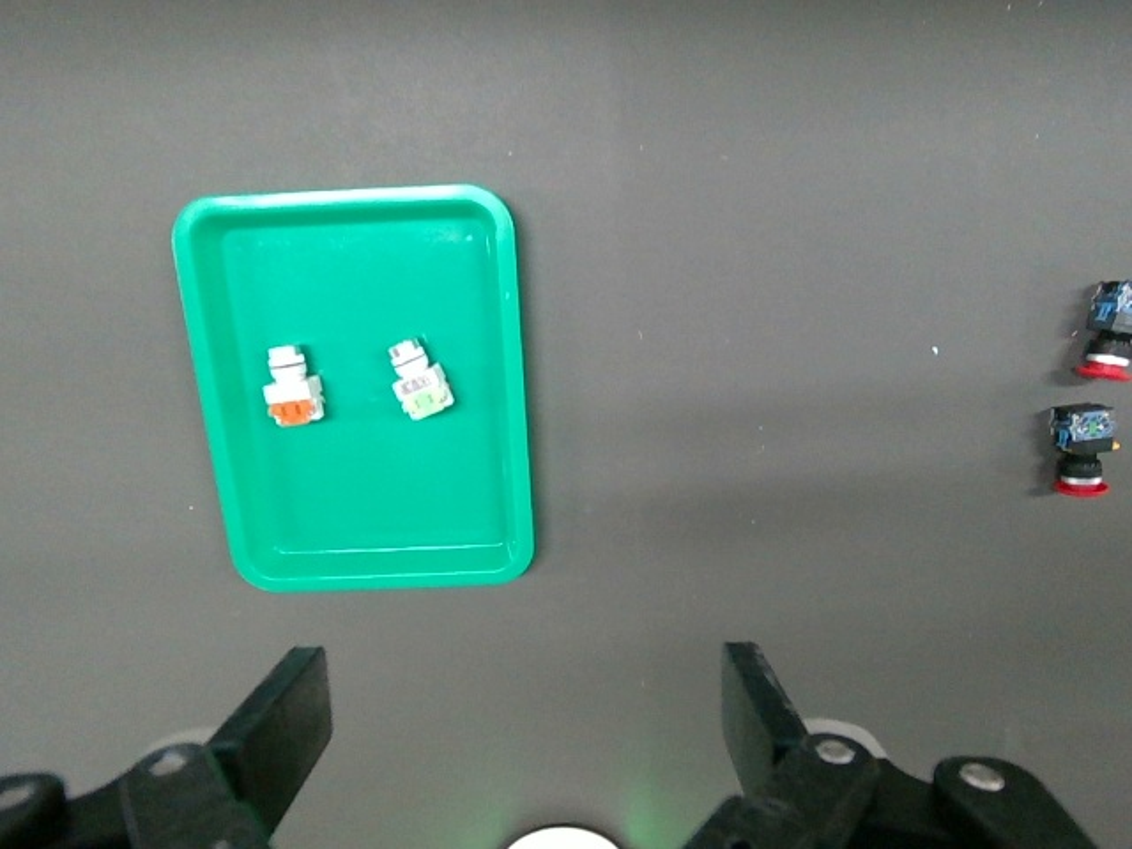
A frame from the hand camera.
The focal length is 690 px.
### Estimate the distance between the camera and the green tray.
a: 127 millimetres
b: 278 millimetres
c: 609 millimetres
c

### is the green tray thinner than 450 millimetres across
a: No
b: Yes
b

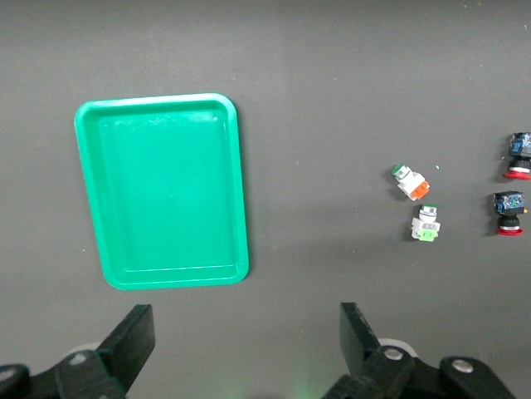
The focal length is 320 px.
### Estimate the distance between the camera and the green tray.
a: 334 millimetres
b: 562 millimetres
b

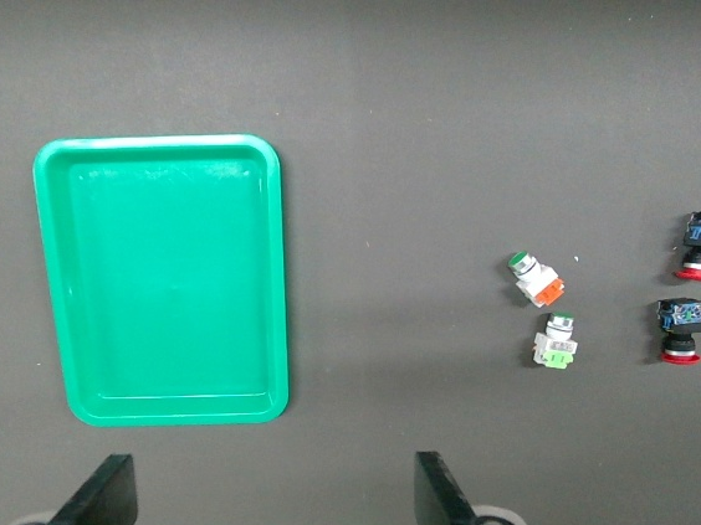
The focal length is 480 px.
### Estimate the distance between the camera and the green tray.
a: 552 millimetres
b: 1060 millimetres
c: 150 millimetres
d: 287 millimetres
a

